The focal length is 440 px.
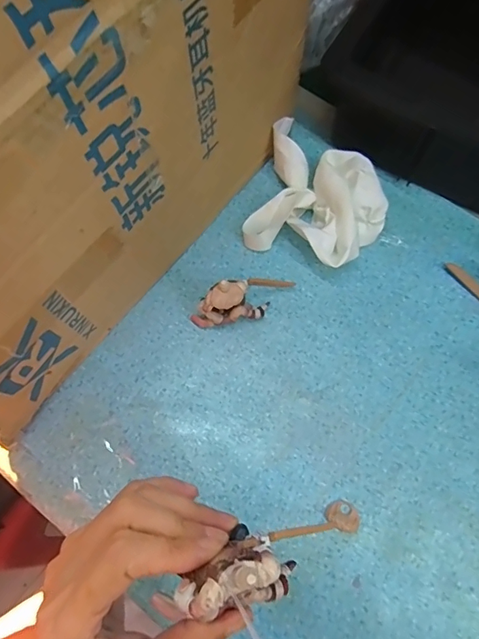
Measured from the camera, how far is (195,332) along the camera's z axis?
372 mm

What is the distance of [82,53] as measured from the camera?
0.178 meters

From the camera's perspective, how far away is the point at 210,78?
0.853 feet

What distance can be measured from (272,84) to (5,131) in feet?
0.731

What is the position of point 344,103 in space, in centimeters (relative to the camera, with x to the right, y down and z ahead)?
(8.9, -18.2, 37.2)

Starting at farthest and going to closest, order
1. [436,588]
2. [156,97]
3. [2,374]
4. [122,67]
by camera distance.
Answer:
[436,588] → [2,374] → [156,97] → [122,67]

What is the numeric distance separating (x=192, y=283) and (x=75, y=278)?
12.9cm

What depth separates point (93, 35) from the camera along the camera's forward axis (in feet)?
0.583

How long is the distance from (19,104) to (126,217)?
0.356ft

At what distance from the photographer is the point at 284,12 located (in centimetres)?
28.3

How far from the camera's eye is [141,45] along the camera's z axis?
19.8 centimetres

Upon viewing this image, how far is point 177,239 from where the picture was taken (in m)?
0.372

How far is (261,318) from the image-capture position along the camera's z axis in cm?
37.3

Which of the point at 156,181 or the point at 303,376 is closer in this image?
the point at 156,181

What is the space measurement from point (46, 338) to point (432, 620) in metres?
0.326

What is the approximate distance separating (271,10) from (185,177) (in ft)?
0.371

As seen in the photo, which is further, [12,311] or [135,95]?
[12,311]

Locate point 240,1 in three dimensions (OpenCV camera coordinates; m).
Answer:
(0.001, -0.172, 0.239)

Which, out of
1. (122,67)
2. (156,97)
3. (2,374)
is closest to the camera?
(122,67)

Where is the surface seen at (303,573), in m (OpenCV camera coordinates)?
(0.046, 0.181, 0.316)

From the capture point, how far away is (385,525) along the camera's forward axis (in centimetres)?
32.3

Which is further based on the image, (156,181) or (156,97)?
(156,181)

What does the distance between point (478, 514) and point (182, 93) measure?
0.347 metres
